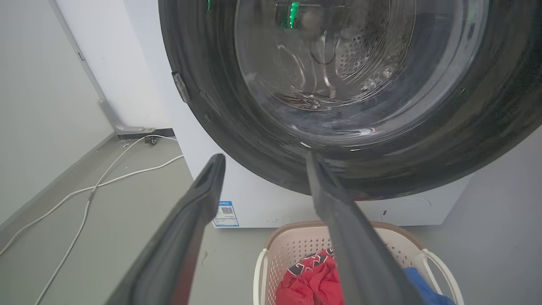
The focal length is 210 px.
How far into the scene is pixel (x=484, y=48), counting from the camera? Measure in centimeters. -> 26
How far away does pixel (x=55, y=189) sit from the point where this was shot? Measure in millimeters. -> 829
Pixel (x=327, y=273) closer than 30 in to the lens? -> Yes.
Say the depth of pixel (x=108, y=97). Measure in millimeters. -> 1038
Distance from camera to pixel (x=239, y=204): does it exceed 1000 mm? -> No.
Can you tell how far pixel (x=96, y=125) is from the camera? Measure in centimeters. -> 101
